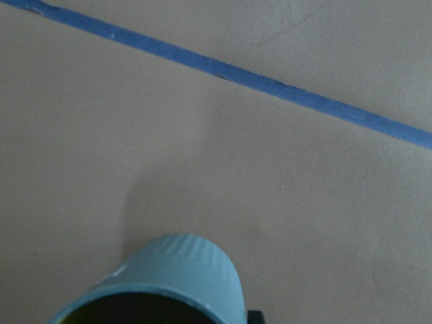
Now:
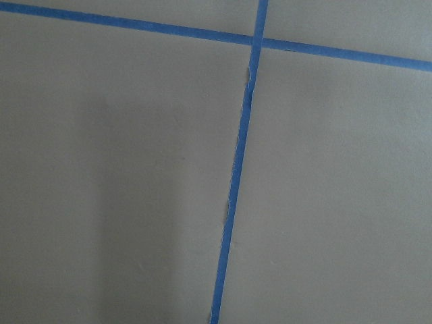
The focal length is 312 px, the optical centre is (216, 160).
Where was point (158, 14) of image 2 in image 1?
[377, 100]
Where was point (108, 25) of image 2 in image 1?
[288, 101]
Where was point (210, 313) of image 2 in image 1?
out of view
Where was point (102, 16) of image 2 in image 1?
[282, 84]
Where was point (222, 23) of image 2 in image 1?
out of view
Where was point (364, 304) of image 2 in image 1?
out of view
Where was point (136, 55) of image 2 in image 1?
[324, 158]
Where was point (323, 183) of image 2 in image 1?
out of view
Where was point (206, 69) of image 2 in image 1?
out of view
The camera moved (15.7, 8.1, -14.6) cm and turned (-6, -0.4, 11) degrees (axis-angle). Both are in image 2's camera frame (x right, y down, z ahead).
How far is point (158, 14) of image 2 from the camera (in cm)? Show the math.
Same point in image 1: (377, 100)
Lens distortion: small
Without the rotation = (377, 100) rotated by (6, 0.4, -11) degrees = (367, 34)
Disparity in x = 367 - 158 = 209 px
Pixels from centre = 367 - 216 = 151 px
Depth = (focal length * move right - pixels from centre * move ahead) / disparity = (312 * 15.7 - 151 * (-14.6)) / 209 = (4898.4 - (-2204.6)) / 209 = 7103 / 209 = 34.0 cm
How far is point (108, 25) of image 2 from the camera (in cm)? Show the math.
Same point in image 1: (288, 101)
Lens distortion: small
Without the rotation = (288, 101) rotated by (6, 0.4, -11) degrees = (276, 53)
Disparity in x = 276 - 108 = 168 px
Pixels from centre = 276 - 216 = 60 px
Depth = (focal length * move right - pixels from centre * move ahead) / disparity = (312 * 15.7 - 60 * (-14.6)) / 168 = (4898.4 - (-876)) / 168 = 5774.4 / 168 = 34.4 cm
